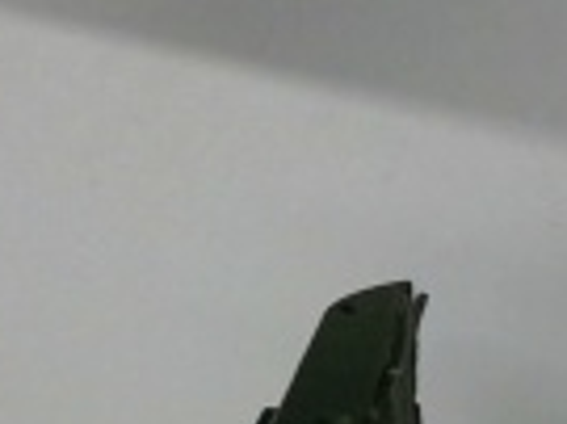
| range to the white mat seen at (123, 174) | 211 mm |
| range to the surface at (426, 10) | 206 mm |
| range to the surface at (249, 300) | 177 mm |
